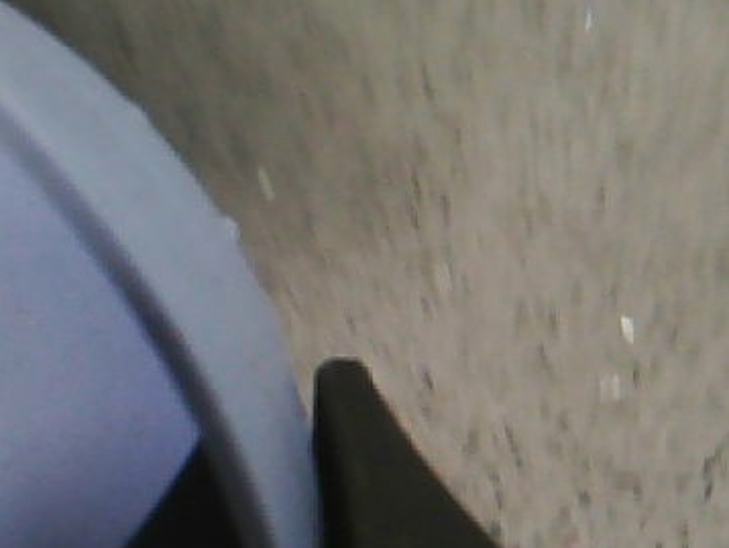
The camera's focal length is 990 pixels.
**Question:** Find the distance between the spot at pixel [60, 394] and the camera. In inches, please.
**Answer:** 6.3 in.

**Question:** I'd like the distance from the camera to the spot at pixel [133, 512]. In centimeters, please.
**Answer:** 15.0 cm.

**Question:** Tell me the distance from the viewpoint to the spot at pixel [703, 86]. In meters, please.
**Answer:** 0.212 m.

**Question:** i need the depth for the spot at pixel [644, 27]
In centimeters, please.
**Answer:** 21.2 cm.

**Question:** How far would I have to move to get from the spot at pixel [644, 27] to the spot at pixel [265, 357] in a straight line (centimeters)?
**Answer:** 14.1 cm.

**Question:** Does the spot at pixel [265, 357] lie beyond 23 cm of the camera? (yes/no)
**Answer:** No.

